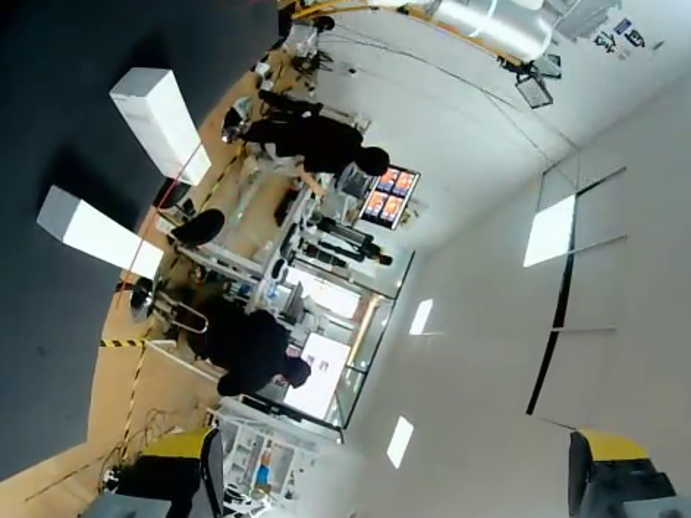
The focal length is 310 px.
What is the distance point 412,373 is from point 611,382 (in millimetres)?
3195

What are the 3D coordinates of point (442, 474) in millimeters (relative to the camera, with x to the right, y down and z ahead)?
(783, 1857, 2102)

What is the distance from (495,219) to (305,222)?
2.570 meters

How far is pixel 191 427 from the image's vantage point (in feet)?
10.576

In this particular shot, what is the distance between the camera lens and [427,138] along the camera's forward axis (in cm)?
320.0

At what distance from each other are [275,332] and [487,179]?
2986 mm

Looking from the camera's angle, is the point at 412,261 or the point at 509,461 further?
the point at 412,261

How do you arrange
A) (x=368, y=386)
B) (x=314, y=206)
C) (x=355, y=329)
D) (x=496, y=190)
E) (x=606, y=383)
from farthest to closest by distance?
(x=355, y=329) > (x=368, y=386) > (x=496, y=190) > (x=314, y=206) > (x=606, y=383)

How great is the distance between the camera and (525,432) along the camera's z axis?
1.473m

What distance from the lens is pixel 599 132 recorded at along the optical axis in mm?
1842

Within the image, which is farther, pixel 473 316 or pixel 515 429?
pixel 473 316

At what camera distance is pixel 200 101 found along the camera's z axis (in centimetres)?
60.4

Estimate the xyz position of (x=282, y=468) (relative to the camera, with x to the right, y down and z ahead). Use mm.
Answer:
(-1096, 3097, 3850)

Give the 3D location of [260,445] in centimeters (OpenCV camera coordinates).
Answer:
(-135.7, 263.1, 381.6)

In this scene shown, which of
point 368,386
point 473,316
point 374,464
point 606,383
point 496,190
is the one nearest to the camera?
point 606,383

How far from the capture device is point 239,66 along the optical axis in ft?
2.173

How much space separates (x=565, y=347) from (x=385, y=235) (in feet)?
16.229

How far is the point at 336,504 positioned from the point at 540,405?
4061 mm

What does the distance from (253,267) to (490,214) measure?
3.194 metres

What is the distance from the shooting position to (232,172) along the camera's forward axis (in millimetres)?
2423

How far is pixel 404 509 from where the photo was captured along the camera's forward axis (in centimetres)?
232.8

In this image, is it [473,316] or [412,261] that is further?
[412,261]

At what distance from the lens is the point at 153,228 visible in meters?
1.677
